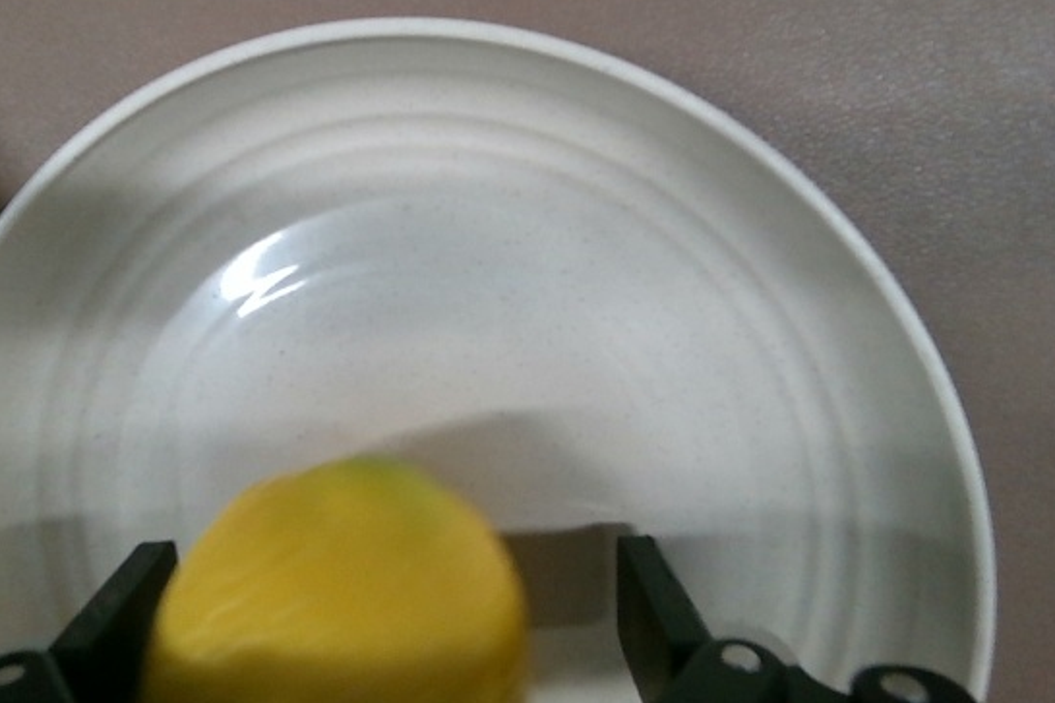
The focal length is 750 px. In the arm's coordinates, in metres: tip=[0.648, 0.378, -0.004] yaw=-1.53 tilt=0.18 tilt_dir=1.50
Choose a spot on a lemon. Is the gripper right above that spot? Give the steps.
Lemon: pixel (339, 605)
Spot straight below the gripper: (400, 548)
Gap right in the picture ≈ 0.003 m
Gap up in the picture ≈ 0.014 m, after correcting for the viewing angle (in raw pixels, the point is below the landing spot)
Picture right, in the arm's axes = (cos(yaw), sin(yaw)) = (cos(-1.53), sin(-1.53)) = (0.041, -0.999)
Picture up, in the arm's axes = (-sin(yaw), cos(yaw)) = (0.999, 0.041)
Move = gap right × picture right + gap up × picture up = 0.003 × (0.041, -0.999) + 0.014 × (0.999, 0.041) = (0.014, -0.002) m
Target = tip + move = (0.648, 0.378) + (0.014, -0.002) = (0.662, 0.376) m
Length of the move = √(0.014² + (-0.002)²) = 0.014 m
Lined up (within 0.02 m)? 0.014 < 0.02, so yes
